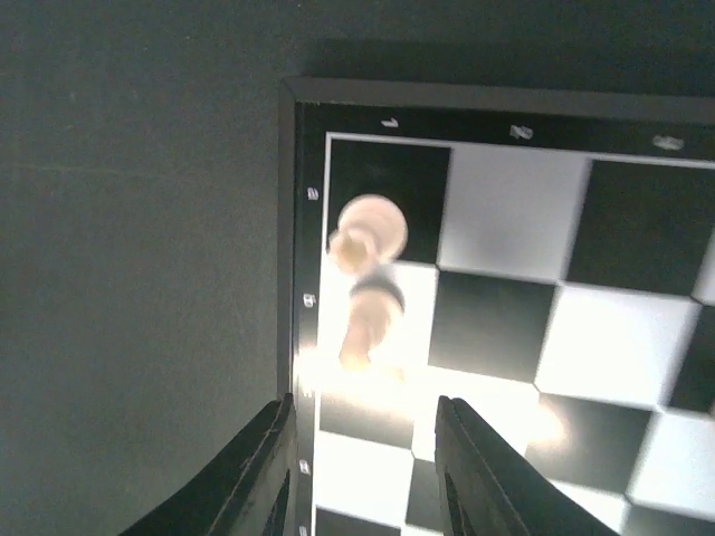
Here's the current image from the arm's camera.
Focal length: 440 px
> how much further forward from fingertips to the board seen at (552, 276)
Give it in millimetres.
29 mm
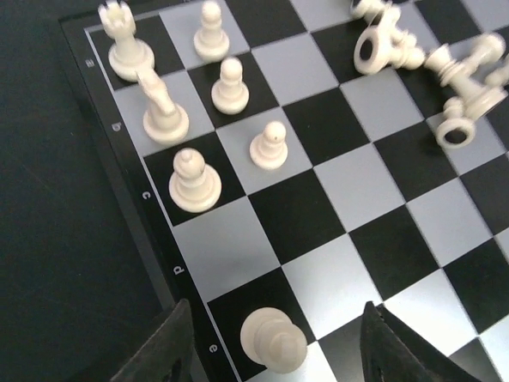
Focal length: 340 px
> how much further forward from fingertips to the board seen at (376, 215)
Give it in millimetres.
58 mm
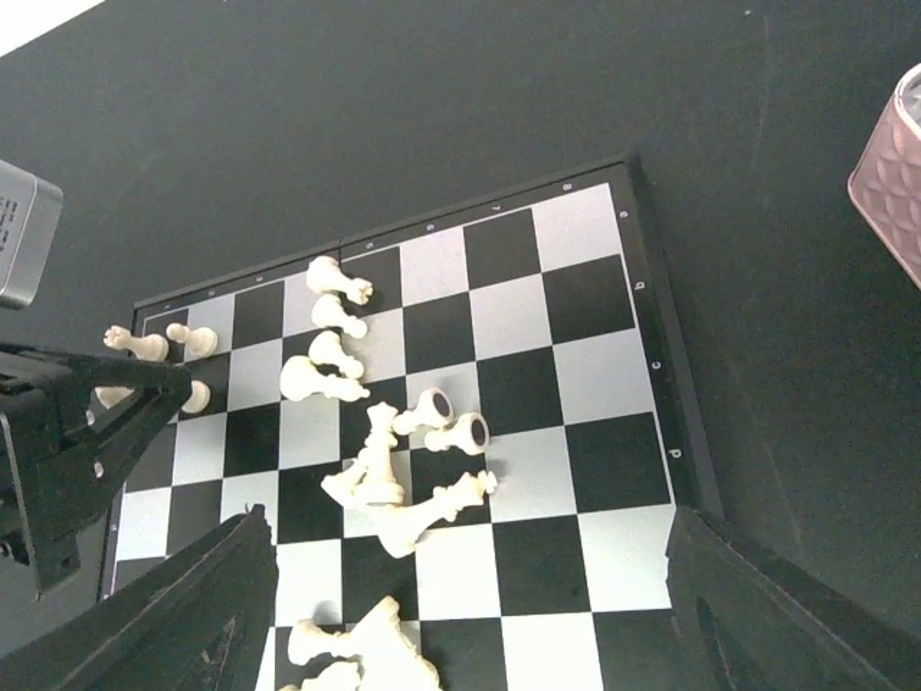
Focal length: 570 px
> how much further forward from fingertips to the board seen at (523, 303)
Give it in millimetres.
141 mm
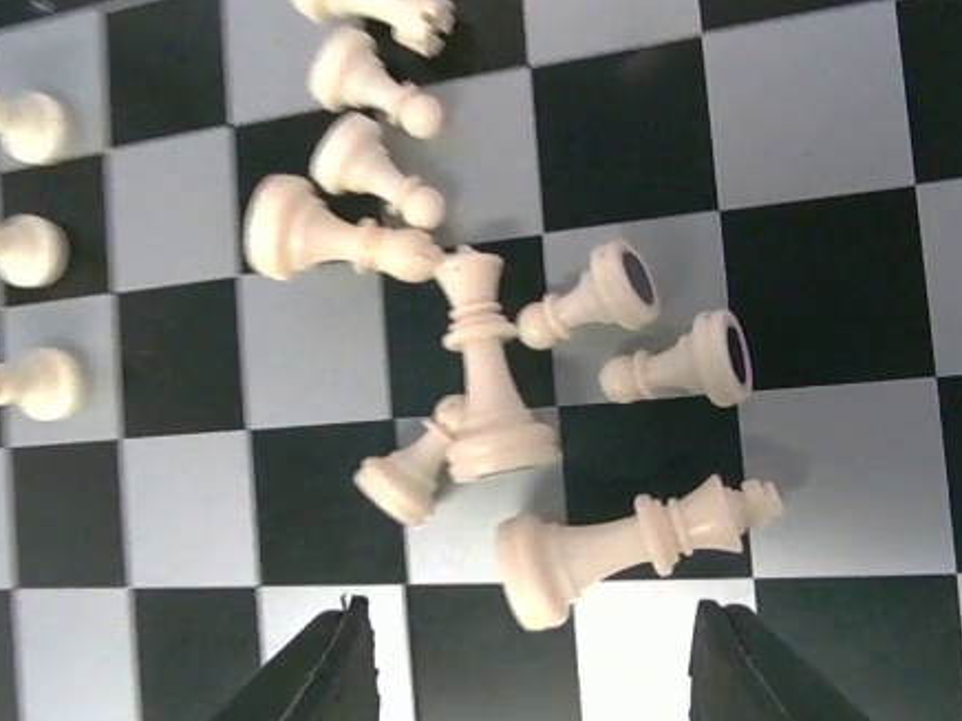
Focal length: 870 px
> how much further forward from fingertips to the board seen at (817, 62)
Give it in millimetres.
81 mm
